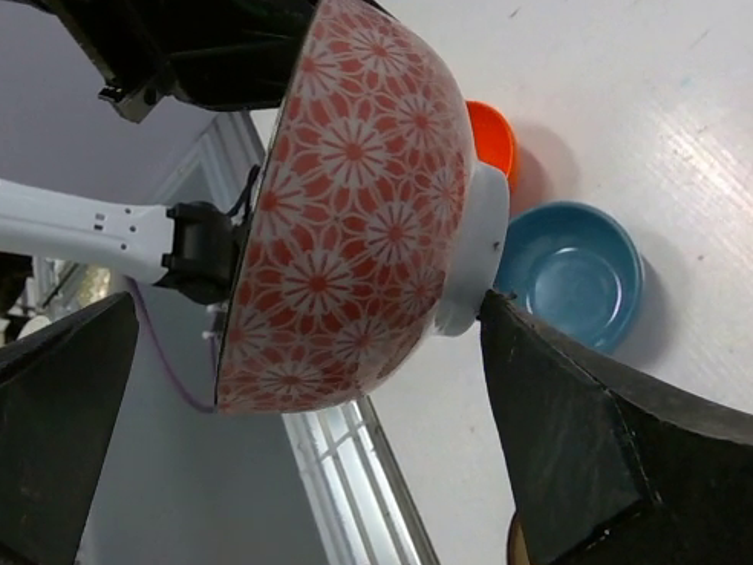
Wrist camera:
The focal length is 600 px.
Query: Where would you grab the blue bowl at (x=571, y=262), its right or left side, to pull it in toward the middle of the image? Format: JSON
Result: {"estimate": "left"}
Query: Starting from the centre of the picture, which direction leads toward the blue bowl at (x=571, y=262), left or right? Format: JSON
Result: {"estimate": "right"}
